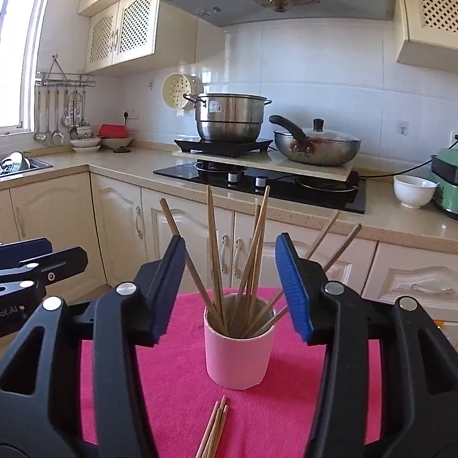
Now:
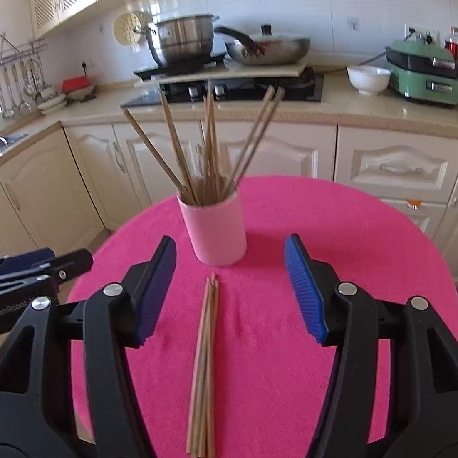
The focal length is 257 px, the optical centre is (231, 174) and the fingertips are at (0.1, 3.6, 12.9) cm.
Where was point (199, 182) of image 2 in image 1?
[230, 301]
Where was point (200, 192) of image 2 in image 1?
[229, 314]
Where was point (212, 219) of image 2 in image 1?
[236, 346]
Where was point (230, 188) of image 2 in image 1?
[264, 319]
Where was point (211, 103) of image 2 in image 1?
[264, 210]
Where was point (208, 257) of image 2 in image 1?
[221, 378]
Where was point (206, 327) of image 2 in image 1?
[204, 452]
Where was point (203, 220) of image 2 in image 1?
[225, 345]
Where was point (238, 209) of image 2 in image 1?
[270, 341]
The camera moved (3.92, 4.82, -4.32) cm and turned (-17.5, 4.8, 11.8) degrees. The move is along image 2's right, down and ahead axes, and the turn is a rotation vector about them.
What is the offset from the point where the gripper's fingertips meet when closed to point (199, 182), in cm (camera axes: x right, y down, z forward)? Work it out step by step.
In image 1: (230, 301)
Lens distortion: too large to triangulate
Depth ≈ 34.5 cm
Right of the camera = (x − centre x) × depth / focal length = (199 − 231) × 34.5 / 257 = -4.3 cm
Down from the camera = (y − centre y) × depth / focal length = (182 − 174) × 34.5 / 257 = 1.1 cm
From the fingertips = (right, down, depth) − fingertips = (-4.3, 1.1, 34.5) − (0.1, 3.6, 12.9) = (-4.4, -2.5, 21.6) cm
If I closed now, would that point be between the fingertips? no
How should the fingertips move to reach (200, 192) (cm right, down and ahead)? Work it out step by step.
In image 1: (229, 314)
Lens distortion: too large to triangulate
Depth ≈ 34.2 cm
Right of the camera = (x − centre x) × depth / focal length = (200 − 231) × 34.2 / 257 = -4.1 cm
Down from the camera = (y − centre y) × depth / focal length = (192 − 174) × 34.2 / 257 = 2.4 cm
From the fingertips = (right, down, depth) − fingertips = (-4.1, 2.4, 34.2) − (0.1, 3.6, 12.9) = (-4.2, -1.2, 21.3) cm
If I closed now, would that point be between the fingertips? no
